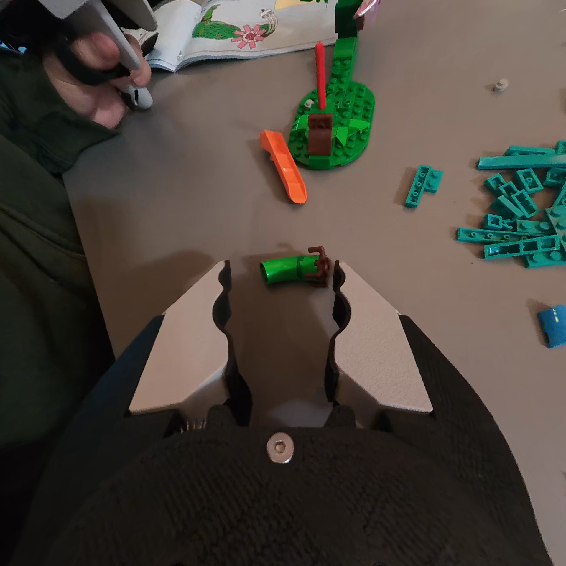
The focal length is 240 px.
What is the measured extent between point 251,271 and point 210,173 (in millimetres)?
106

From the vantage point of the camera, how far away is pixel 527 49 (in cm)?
17.9

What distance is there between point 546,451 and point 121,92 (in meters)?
0.40

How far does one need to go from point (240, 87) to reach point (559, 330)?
0.31 m

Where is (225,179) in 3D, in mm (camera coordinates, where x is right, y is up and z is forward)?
(-49, 89, 202)

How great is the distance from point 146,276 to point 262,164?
0.13 m

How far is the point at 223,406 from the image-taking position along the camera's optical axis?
61 millimetres

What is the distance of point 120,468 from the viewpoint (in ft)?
0.17

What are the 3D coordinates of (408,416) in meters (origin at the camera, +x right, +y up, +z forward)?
(0.031, -0.033, 0.060)

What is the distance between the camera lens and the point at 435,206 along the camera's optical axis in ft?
0.51

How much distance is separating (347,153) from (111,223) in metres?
0.21

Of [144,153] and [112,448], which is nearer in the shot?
[112,448]

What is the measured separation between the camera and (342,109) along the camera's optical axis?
18.3 cm

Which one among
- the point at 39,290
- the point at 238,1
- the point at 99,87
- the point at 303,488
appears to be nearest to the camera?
the point at 303,488

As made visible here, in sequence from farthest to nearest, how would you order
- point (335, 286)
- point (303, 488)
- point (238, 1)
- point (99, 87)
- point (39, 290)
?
point (238, 1) → point (99, 87) → point (39, 290) → point (335, 286) → point (303, 488)

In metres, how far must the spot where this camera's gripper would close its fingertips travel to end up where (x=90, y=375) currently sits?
0.17

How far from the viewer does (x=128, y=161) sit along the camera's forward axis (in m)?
0.24

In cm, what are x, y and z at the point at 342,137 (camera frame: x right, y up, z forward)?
(4.4, 10.9, 17.8)

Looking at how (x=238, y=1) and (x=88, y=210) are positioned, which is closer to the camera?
(x=88, y=210)

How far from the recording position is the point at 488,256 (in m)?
0.13

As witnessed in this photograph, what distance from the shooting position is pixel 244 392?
141mm

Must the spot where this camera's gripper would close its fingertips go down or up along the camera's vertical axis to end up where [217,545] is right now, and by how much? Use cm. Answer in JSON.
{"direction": "down", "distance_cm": 5.6}

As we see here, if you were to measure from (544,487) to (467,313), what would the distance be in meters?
0.08

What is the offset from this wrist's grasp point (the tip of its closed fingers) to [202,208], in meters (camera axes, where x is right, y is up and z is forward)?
(-0.066, 0.048, 0.044)

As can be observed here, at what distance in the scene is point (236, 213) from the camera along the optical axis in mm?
188

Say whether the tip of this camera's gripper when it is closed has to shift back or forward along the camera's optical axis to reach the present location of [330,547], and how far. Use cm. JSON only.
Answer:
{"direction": "back", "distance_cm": 11.5}

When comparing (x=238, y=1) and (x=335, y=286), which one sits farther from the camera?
(x=238, y=1)
